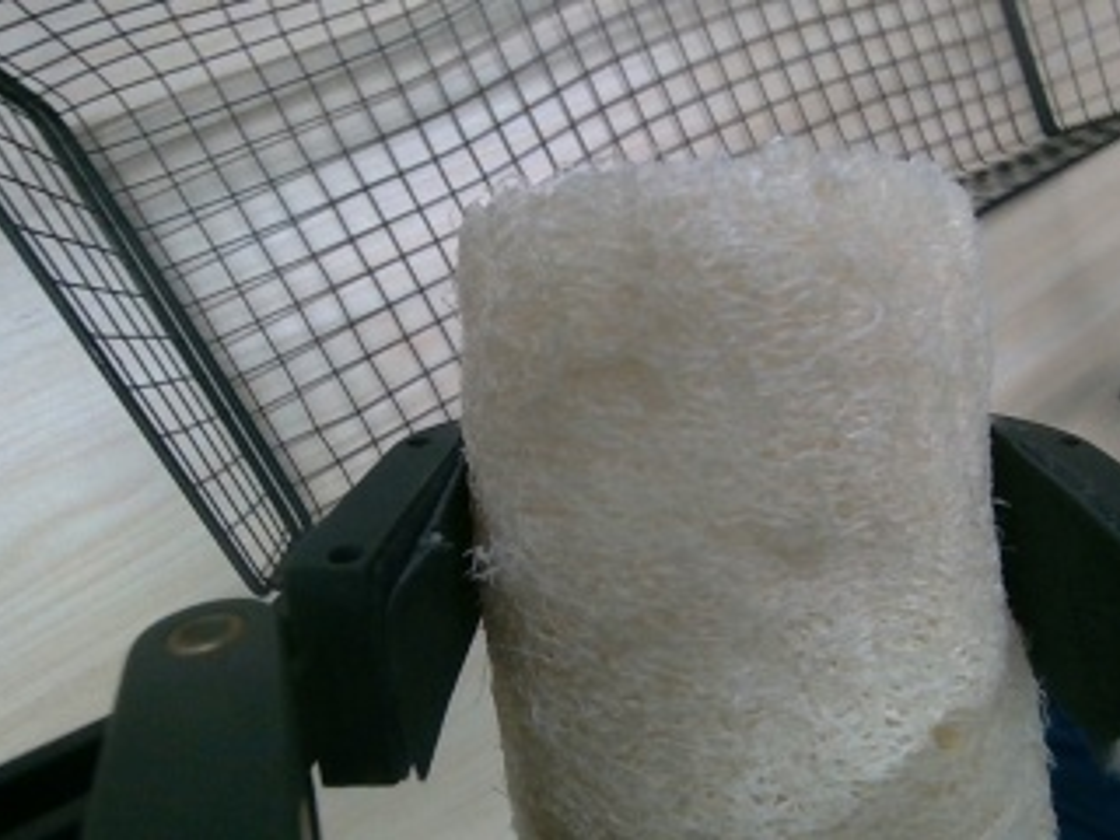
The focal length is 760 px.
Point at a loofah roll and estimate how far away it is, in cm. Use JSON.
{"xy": [761, 677], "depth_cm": 7.1}
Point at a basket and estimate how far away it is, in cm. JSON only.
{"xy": [225, 159], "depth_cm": 24.3}
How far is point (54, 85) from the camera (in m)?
0.224
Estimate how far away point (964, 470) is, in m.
0.076
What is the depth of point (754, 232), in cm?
6.8
